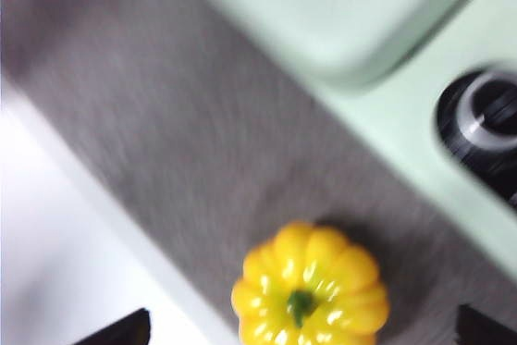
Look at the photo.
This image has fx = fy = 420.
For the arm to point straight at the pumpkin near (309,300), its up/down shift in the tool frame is 1.6in down.
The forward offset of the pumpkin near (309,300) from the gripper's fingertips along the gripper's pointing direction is 3.0in.
